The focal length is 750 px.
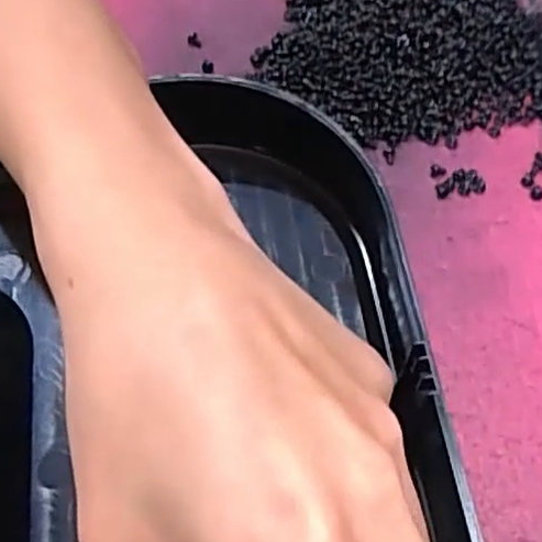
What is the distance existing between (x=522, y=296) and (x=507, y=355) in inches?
0.98

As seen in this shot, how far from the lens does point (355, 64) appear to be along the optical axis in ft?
1.015

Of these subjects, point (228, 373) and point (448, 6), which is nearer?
point (228, 373)

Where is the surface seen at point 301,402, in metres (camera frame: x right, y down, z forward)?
(0.007, 0.030, 0.175)

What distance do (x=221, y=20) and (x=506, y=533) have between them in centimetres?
24.1

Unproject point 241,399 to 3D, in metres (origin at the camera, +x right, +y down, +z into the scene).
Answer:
(-0.006, 0.028, 0.170)

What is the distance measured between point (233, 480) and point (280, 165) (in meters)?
0.158

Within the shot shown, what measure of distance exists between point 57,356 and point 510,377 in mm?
157

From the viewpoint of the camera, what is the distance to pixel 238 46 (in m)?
0.331

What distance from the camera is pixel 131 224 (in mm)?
188

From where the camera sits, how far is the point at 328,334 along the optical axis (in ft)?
0.655

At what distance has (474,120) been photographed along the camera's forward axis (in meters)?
0.311

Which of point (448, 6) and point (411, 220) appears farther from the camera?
point (448, 6)

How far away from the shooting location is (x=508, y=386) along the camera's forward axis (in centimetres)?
26.1

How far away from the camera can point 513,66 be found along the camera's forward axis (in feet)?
1.030

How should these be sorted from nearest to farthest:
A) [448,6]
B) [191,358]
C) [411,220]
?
[191,358] < [411,220] < [448,6]

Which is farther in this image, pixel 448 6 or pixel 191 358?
pixel 448 6

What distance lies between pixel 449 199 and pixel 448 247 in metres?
0.021

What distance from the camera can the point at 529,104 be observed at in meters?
0.312

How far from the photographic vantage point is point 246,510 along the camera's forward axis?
0.162 metres

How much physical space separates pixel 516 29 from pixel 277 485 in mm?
246

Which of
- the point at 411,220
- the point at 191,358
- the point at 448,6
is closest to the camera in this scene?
the point at 191,358

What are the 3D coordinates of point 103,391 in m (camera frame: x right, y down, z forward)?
(-0.038, 0.027, 0.176)
